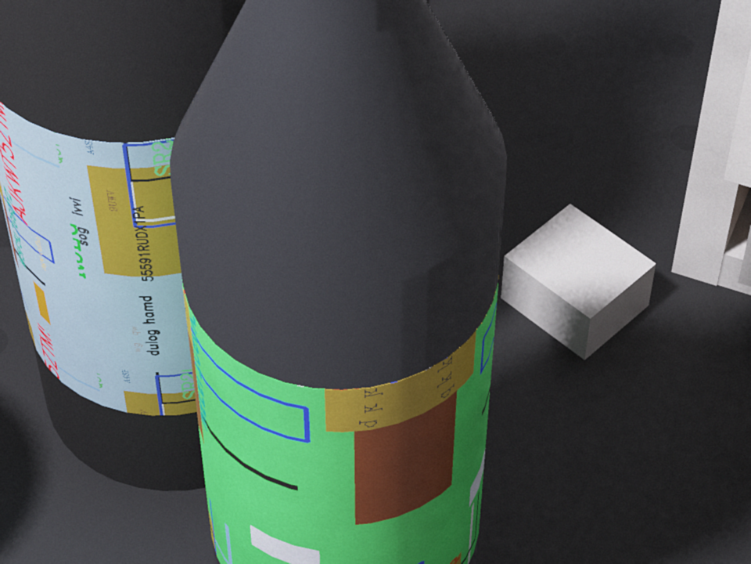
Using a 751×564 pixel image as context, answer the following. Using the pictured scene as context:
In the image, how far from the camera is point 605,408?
621mm

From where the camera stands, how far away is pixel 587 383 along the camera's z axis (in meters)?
0.627

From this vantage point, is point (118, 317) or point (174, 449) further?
point (174, 449)

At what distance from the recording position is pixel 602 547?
1.927ft

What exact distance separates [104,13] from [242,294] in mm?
78

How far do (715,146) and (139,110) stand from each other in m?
0.212

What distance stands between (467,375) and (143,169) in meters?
0.100

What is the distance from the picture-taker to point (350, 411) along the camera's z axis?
44.5 cm

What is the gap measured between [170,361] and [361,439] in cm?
11.1

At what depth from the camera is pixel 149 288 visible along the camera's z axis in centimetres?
52.5

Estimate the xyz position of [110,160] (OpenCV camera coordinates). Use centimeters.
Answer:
(-6.7, -3.1, 48.6)

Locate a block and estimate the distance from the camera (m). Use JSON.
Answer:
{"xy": [577, 280], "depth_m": 0.627}

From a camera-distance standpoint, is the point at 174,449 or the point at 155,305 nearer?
the point at 155,305

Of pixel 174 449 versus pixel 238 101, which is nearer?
pixel 238 101

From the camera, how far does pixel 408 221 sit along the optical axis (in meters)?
0.408

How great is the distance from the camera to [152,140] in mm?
482

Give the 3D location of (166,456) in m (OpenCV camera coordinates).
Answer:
(-0.063, 0.053, 0.586)

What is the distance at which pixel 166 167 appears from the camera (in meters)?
0.490
